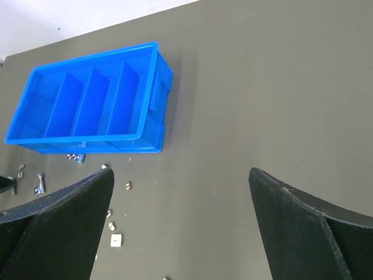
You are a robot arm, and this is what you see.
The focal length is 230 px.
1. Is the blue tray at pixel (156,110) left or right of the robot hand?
Left
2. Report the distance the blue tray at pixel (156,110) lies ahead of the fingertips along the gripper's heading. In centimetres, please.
Approx. 24 centimeters
